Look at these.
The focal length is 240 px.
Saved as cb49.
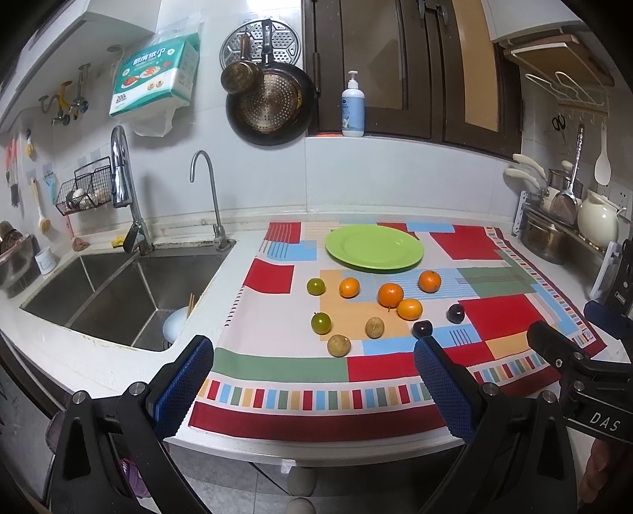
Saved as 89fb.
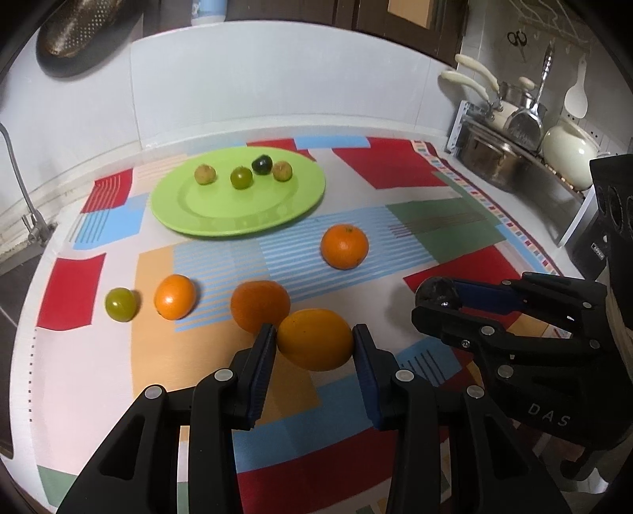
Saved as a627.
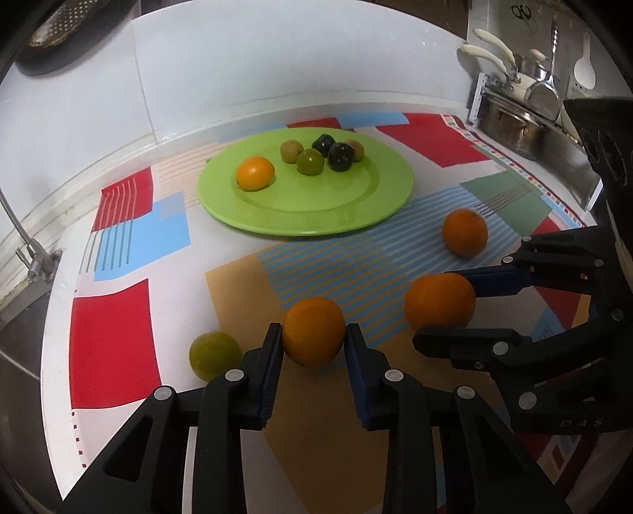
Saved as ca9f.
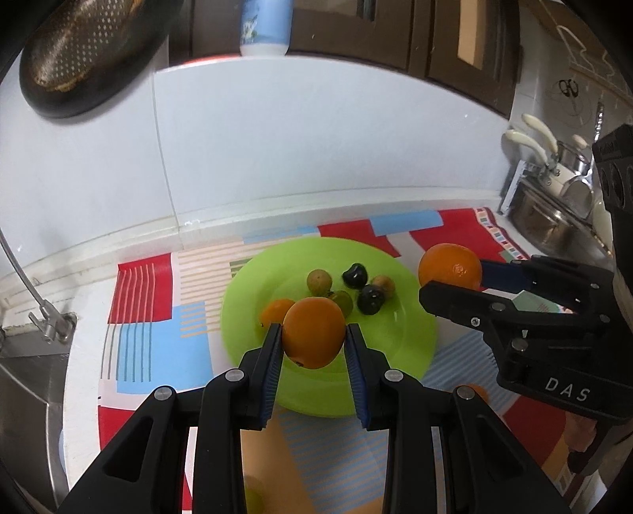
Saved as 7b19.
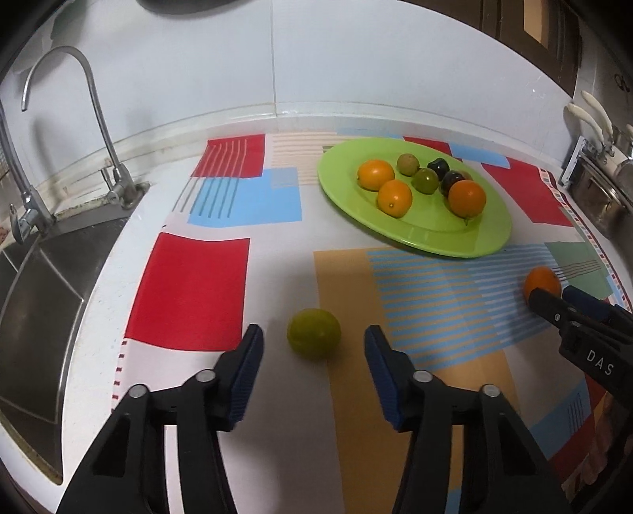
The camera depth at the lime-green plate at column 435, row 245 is 17 centimeters.
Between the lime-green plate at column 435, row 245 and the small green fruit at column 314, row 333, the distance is 12 centimeters.
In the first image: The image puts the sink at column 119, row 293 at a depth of 52 centimeters.
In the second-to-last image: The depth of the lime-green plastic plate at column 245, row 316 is 23 centimeters.
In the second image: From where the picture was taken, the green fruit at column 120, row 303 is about 15 centimeters away.
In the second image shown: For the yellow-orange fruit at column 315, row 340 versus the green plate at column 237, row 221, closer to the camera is the yellow-orange fruit.
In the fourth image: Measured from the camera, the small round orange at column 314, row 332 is 10 centimeters away.
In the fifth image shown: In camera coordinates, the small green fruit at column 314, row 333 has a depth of 12 centimeters.
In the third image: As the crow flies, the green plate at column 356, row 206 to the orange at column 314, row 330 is 13 centimeters.
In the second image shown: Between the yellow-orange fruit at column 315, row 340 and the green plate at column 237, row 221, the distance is 17 centimeters.
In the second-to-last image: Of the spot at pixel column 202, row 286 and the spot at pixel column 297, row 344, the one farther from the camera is the spot at pixel column 202, row 286.
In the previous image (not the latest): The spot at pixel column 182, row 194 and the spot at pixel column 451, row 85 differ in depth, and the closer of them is the spot at pixel column 182, row 194.
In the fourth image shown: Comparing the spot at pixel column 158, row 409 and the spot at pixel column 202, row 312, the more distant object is the spot at pixel column 202, row 312.
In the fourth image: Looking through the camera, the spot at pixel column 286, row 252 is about 30 centimeters away.
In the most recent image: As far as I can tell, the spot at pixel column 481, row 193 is 19 centimeters from the camera.
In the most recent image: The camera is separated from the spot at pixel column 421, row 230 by 19 centimeters.
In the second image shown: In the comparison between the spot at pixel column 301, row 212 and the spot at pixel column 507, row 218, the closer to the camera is the spot at pixel column 301, row 212.
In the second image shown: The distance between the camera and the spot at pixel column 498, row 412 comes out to 5 centimeters.
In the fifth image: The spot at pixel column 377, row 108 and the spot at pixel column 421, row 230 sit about 24 centimeters from each other.
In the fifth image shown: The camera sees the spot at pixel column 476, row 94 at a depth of 26 centimeters.
